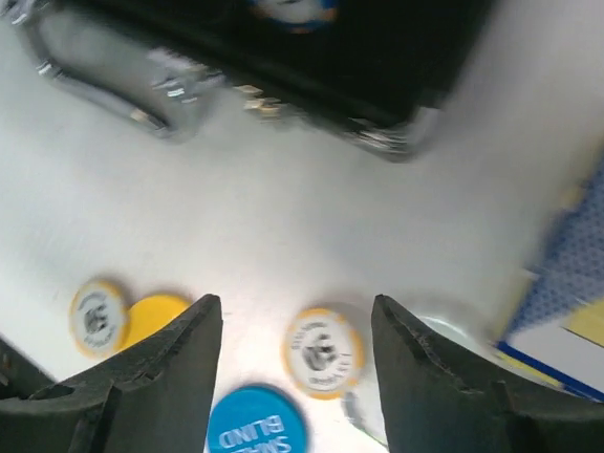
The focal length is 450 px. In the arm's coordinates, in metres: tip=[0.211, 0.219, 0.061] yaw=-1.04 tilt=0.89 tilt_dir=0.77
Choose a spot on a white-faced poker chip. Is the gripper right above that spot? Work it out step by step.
White-faced poker chip: at (321, 345)
Where the gripper would land: (333, 284)
Error right in the image ~ -0.004 m
Error up in the image ~ -0.026 m
Image right, in the arm's axes = (cos(yaw), sin(yaw)) = (cos(-1.04), sin(-1.04)) = (0.506, -0.862)
Image up, in the arm's axes = (-sin(yaw), cos(yaw)) = (0.862, 0.506)
Move = error right * image right + error up * image up = -0.004 * (0.506, -0.862) + (-0.026) * (0.862, 0.506) = (-0.024, -0.010) m
New position = tip + move = (0.211, 0.219) + (-0.024, -0.010) = (0.187, 0.209) m
Length of the move = sqrt((-0.024)**2 + (-0.010)**2) = 0.026 m
Lined up (within 0.02 m)? 0.026 >= 0.02, so no
